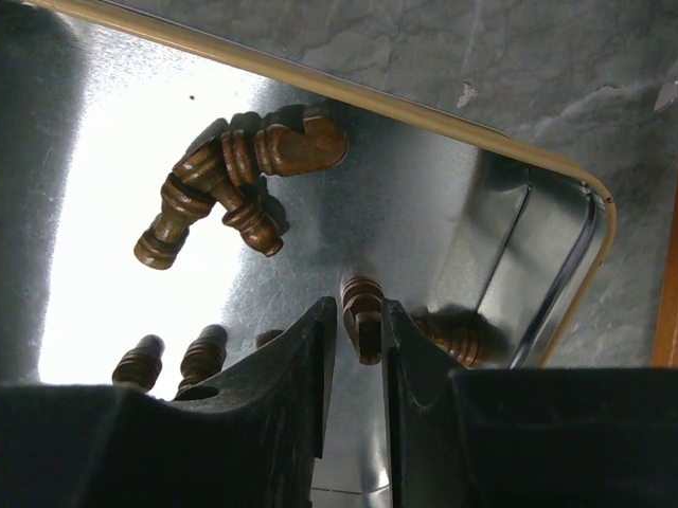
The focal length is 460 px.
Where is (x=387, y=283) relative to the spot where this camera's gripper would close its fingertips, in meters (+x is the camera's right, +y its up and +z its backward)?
(0.013, 0.006, -0.033)

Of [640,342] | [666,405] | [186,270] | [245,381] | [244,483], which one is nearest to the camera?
[666,405]

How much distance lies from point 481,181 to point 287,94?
0.076m

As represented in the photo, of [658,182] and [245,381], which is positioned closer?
[245,381]

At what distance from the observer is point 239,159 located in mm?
142

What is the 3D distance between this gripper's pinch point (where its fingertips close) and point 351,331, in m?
0.013

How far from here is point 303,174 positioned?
0.149m

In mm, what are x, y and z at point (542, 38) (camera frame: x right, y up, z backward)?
(70, 74, -152)

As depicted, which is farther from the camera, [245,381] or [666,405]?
[245,381]

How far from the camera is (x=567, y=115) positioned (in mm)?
163

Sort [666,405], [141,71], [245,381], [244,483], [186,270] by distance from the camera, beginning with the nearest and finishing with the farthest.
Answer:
[666,405]
[244,483]
[245,381]
[141,71]
[186,270]

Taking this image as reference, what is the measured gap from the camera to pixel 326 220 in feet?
0.557

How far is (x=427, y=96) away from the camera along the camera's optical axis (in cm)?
15.7

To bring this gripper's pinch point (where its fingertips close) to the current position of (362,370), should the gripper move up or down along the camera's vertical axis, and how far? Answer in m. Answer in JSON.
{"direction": "down", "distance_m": 0.032}

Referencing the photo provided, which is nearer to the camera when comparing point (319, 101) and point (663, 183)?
point (319, 101)

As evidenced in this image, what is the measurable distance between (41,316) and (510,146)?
6.83 inches

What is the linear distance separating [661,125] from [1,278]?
0.250m

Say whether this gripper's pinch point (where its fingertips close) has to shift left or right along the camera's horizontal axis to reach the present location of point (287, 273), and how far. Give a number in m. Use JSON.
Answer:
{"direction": "left", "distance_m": 0.026}

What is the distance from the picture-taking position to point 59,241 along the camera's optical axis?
6.56 inches

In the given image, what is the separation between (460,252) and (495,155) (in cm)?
4.0

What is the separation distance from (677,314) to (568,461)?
7.41 inches

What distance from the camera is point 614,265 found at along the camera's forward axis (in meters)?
0.190

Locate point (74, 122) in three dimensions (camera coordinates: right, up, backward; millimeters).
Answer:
(-83, 42, -151)

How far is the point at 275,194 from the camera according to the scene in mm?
164

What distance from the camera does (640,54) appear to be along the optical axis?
15.5 centimetres

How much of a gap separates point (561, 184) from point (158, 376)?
0.168 m

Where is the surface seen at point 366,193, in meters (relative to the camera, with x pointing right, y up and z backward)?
(0.010, 0.022, -0.166)
